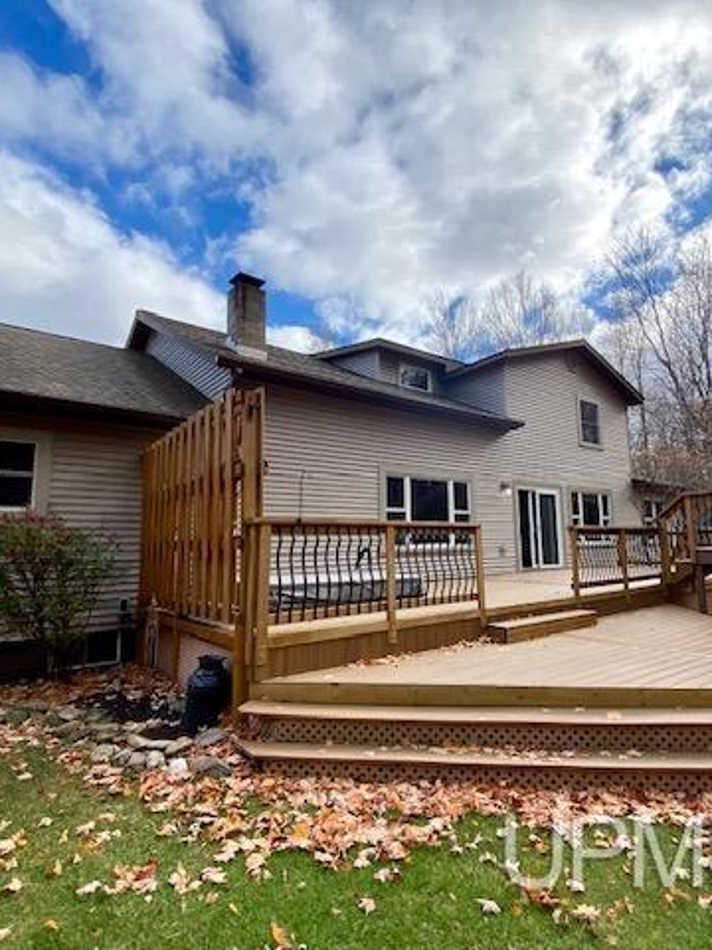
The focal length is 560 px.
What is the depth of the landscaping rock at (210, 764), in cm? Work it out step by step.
Edges: (188, 765), (232, 768)
Real span ≈ 33.1 cm
Span in pixels = √((232 − 188)² + (768 − 765)²) = 44 px
Distance from the camera = focal length × real span / span in pixels = 560 × 33.1 / 44 = 421.3 cm
